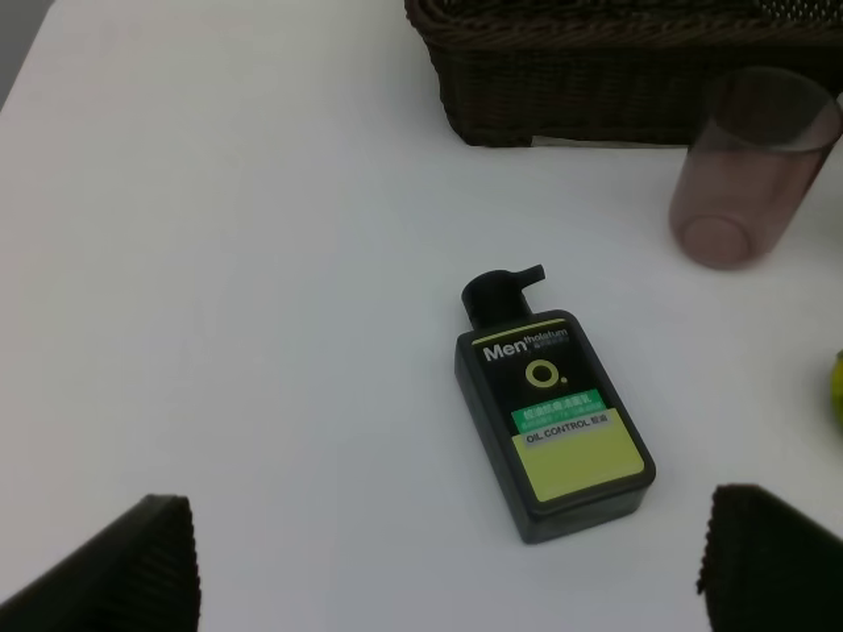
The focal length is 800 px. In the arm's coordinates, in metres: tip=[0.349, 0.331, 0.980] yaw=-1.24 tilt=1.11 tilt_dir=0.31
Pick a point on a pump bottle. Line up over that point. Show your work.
Pump bottle: at (553, 427)
Spot straight below the gripper: below the image
Error right in the image ~ 0.067 m
Error up in the image ~ 0.147 m
Image right, in the arm's axes = (cos(yaw), sin(yaw)) = (cos(-1.24), sin(-1.24)) = (0.325, -0.946)
Image up, in the arm's axes = (-sin(yaw), cos(yaw)) = (0.946, 0.325)
Move = error right * image right + error up * image up = 0.067 * (0.325, -0.946) + 0.147 * (0.946, 0.325) = (0.161, -0.016) m
New position = tip + move = (0.349, 0.331) + (0.161, -0.016) = (0.510, 0.315) m
Distance to move = sqrt(0.161**2 + (-0.016)**2) = 0.162 m
Lined up already (within 0.02 m)? 0.162 >= 0.02, so no
